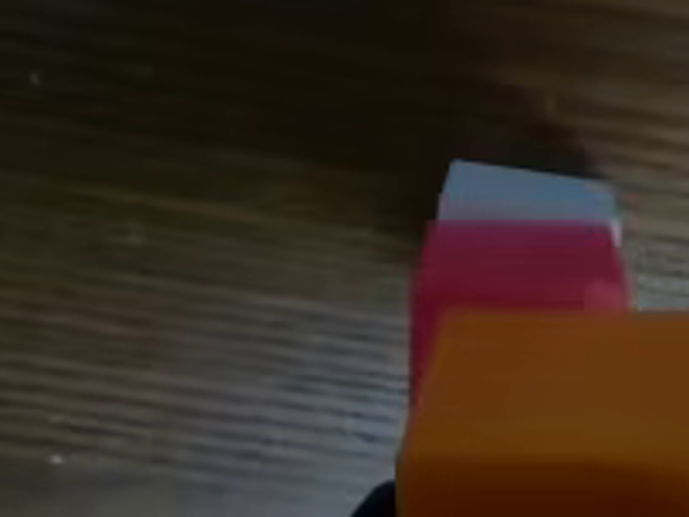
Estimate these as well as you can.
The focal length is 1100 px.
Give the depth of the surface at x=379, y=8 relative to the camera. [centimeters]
About 17.3 centimeters.
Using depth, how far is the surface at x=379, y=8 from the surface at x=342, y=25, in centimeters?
About 0.7 centimeters.
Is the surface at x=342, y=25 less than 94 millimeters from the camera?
No.
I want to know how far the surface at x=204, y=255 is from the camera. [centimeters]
About 18.9 centimeters.
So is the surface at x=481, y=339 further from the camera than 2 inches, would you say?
Yes.
